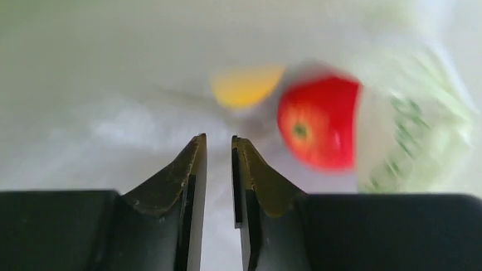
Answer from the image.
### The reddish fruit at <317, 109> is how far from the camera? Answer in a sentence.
From the look of it, the reddish fruit at <317, 109> is 24.0 cm from the camera.

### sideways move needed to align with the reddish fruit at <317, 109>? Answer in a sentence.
Measured left/right from the fingertips, the reddish fruit at <317, 109> sits 6.9 cm to the right.

